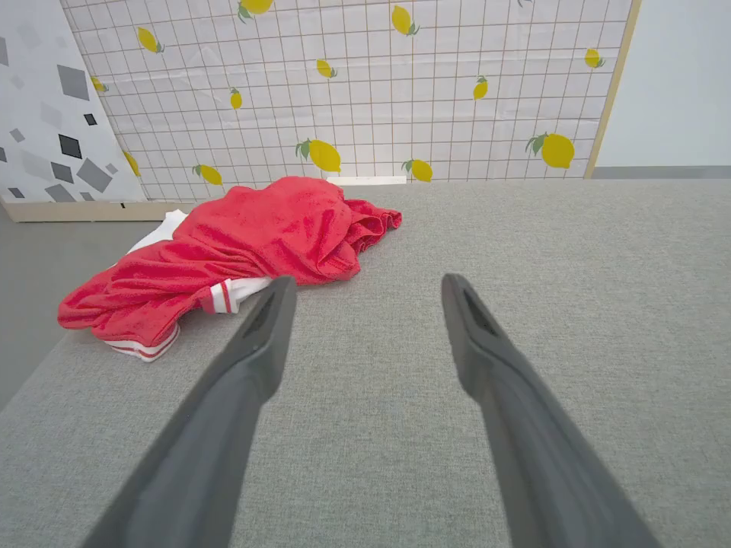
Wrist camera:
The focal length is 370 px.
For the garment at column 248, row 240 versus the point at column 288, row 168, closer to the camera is the garment at column 248, row 240.
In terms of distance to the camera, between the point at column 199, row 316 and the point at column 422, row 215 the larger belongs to the point at column 422, row 215.
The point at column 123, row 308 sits 28 cm from the camera.
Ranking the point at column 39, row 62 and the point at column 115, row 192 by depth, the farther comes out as the point at column 115, row 192.
